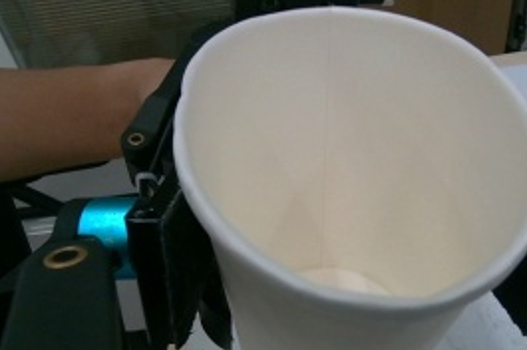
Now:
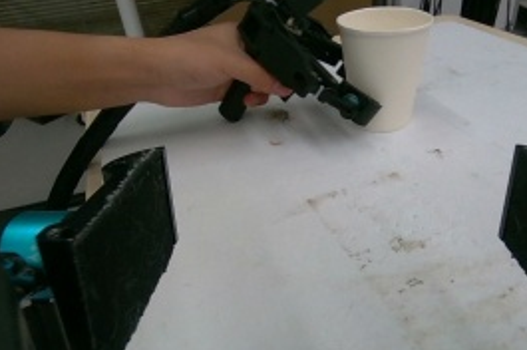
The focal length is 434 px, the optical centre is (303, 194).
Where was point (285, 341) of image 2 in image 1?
out of view
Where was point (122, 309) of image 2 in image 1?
on the gripper
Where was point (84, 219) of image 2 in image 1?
on the gripper
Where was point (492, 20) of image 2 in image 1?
out of view
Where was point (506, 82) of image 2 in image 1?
out of view
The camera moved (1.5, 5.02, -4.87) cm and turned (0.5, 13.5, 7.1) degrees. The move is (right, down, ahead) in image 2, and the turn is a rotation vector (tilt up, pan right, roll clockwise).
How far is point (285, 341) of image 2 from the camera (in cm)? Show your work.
In image 1: out of view, so can't triangulate
Estimated depth ≈ 21.8 cm
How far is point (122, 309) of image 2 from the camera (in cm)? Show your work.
In image 1: it moves with the camera, so can't triangulate
Estimated depth ≈ 7.7 cm
